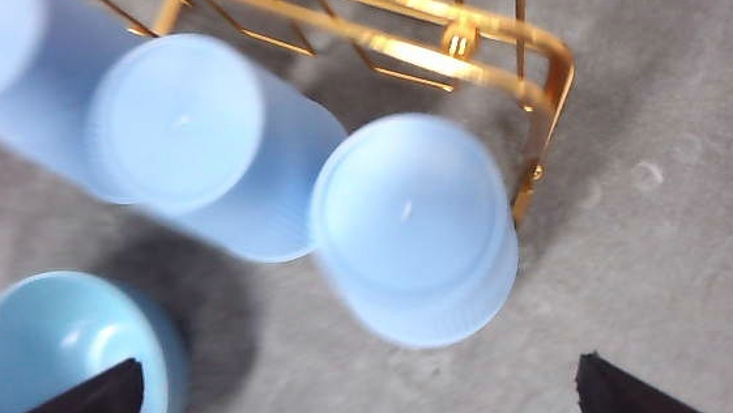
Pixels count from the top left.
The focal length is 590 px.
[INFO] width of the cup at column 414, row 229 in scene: 56 millimetres
